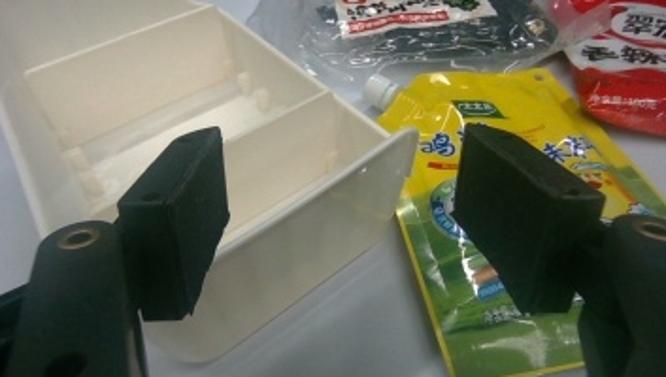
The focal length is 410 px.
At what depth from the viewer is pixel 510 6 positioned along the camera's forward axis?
33.1 centimetres

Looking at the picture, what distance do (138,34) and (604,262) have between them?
0.27 m

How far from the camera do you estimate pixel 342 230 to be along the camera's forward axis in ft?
0.56

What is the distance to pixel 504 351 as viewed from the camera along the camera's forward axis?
0.17 meters

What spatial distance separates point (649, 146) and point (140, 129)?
337 mm

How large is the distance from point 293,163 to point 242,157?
1.36 inches

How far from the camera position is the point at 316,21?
1.083ft

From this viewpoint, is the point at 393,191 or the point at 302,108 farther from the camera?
the point at 302,108

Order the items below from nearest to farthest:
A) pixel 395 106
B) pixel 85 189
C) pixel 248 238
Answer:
pixel 248 238, pixel 85 189, pixel 395 106

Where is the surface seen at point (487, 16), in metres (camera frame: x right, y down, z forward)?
(0.120, -0.134, 0.318)

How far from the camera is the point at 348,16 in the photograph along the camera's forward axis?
329mm

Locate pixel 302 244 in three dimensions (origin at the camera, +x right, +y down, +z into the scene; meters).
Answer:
(-0.011, 0.020, 0.152)

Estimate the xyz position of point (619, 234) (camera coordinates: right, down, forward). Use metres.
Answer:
(0.049, 0.008, 0.071)

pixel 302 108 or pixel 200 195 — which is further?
pixel 302 108

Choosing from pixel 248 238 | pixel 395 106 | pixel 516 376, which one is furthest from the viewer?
pixel 395 106

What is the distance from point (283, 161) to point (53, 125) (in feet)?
0.50

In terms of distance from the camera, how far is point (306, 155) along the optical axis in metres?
0.23

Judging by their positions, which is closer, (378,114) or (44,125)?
(44,125)

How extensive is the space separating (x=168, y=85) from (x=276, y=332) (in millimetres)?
191

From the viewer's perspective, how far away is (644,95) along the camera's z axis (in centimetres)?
26.8

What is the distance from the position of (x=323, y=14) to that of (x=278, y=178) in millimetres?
177

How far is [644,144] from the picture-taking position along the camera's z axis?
0.27 meters

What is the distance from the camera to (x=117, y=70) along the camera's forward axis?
25.2cm
